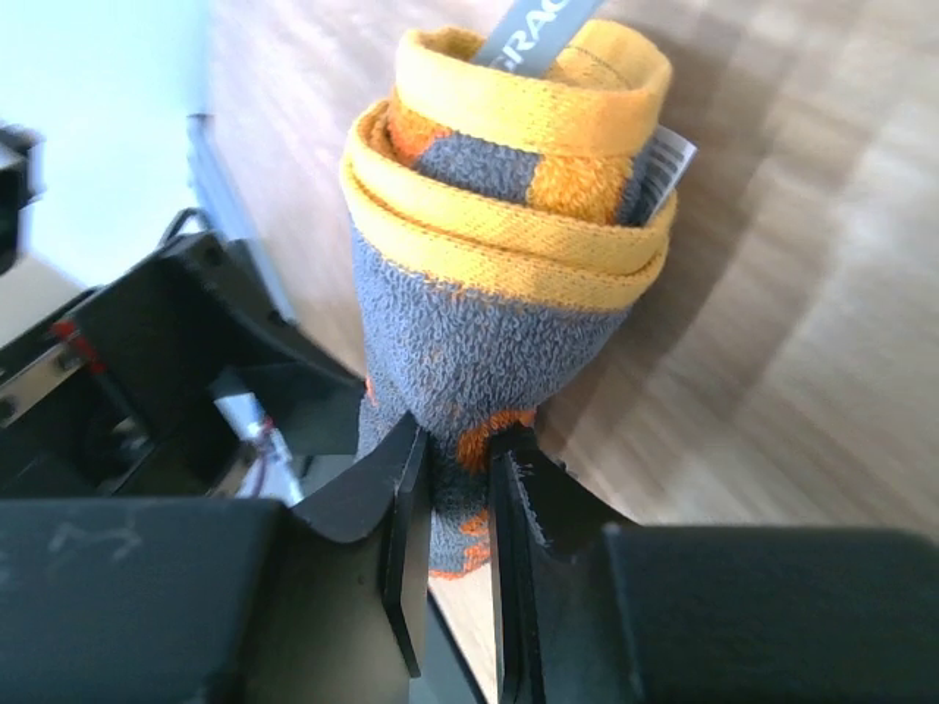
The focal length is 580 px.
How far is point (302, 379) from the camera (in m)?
0.22
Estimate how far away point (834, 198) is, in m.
0.10
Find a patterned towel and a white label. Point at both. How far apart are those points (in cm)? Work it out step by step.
Patterned towel: pixel (506, 255), depth ≈ 9.6 cm
White label: pixel (672, 153), depth ≈ 11.0 cm
Difference in the image plane ≈ 4.0 cm
Depth difference = 11.0 - 9.6 = 1.4 cm
Distance = √(difference in the image plane² + depth difference²) = √(4.0² + 1.4²) = 4.2 cm
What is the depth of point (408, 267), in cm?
10.3
